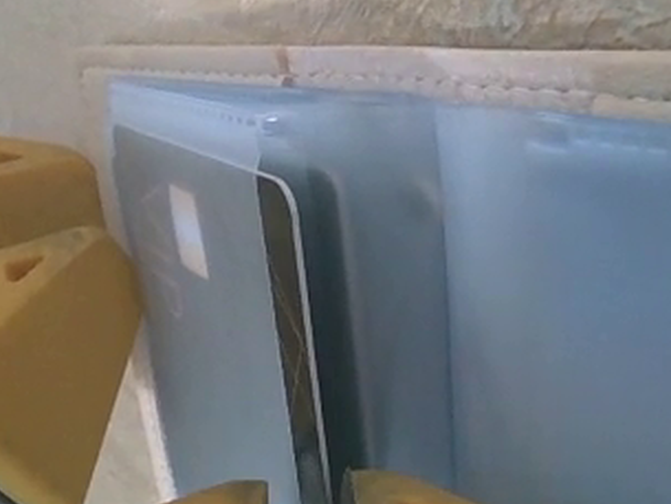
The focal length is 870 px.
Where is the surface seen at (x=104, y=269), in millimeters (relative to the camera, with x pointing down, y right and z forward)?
(3, -36, 133)

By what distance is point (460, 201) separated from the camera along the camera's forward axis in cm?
8.9

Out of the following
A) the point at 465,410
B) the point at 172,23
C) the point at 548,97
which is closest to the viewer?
the point at 548,97

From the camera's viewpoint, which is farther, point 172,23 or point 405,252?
point 172,23

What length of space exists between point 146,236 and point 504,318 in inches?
2.58

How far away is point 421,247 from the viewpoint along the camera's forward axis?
0.093m

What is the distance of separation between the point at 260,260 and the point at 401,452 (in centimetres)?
2.7

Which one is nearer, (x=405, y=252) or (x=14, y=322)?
(x=405, y=252)

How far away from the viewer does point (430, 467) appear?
0.337ft

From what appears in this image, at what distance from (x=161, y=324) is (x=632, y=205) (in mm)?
84

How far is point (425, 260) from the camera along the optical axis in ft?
0.306

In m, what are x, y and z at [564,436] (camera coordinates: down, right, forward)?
(0.018, 0.023, 0.089)

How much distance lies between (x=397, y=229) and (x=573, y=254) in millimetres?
19

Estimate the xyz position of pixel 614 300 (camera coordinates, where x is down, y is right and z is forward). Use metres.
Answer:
(0.004, 0.025, 0.079)

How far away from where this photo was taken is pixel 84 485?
0.413 feet

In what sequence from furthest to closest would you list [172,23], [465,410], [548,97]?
1. [172,23]
2. [465,410]
3. [548,97]

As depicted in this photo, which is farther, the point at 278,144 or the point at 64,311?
the point at 64,311

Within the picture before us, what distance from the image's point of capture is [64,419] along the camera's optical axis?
4.84 inches

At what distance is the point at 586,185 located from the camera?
0.078 meters

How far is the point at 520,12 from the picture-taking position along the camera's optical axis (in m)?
0.077

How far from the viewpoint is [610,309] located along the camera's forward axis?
8.0cm

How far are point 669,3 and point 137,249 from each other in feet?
0.310
